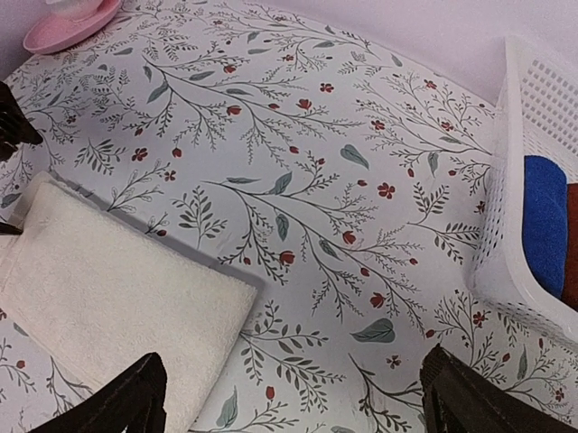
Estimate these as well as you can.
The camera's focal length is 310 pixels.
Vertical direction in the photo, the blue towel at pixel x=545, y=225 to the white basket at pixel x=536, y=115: up.
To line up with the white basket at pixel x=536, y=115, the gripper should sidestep right.
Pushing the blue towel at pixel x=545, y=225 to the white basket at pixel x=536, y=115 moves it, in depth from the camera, farther
